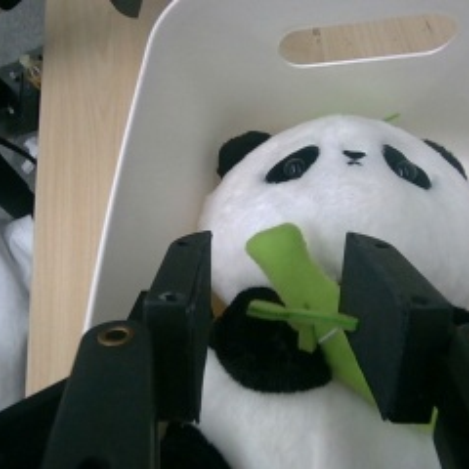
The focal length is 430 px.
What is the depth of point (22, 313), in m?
0.41
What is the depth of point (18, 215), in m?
0.61
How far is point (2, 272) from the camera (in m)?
0.42
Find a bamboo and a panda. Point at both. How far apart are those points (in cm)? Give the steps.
Bamboo: pixel (292, 258), depth ≈ 14.5 cm
Panda: pixel (350, 180), depth ≈ 17.6 cm
Offset across the image ≈ 4.2 cm
Depth offset = 17.6 − 14.5 = 3.1 cm
Total distance = √(offset across the image² + depth offset²) = √(4.2² + 3.1²) = 5.2 cm
